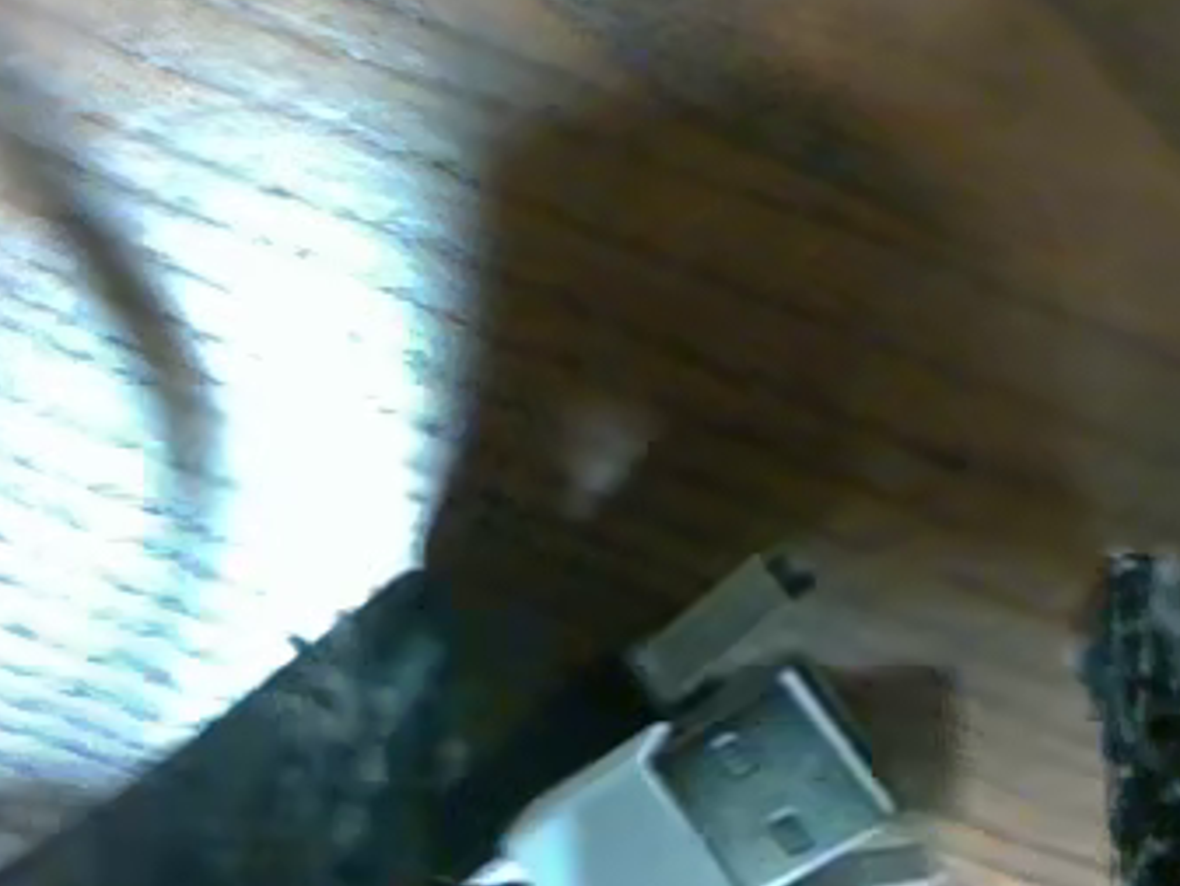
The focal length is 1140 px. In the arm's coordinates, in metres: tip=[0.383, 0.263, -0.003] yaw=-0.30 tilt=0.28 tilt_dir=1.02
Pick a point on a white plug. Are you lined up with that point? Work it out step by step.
White plug: at (733, 786)
Going straight down, the gripper lands at: (743, 672)
Gap right in the image ~ -0.001 m
Gap up in the image ~ -0.011 m
Image right, in the arm's axes = (cos(yaw), sin(yaw)) = (cos(-0.30), sin(-0.30)) = (0.955, -0.296)
Image up, in the arm's axes = (-sin(yaw), cos(yaw)) = (0.296, 0.955)
Move = gap right * image right + gap up * image up = -0.001 * (0.955, -0.296) + (-0.011) * (0.296, 0.955) = (-0.004, -0.010) m
Target = tip + move = (0.383, 0.263) + (-0.004, -0.010) = (0.379, 0.253) m
Distance to move = sqrt((-0.004)**2 + (-0.010)**2) = 0.011 m
Lined up (within 0.02 m)? 0.011 < 0.02, so yes
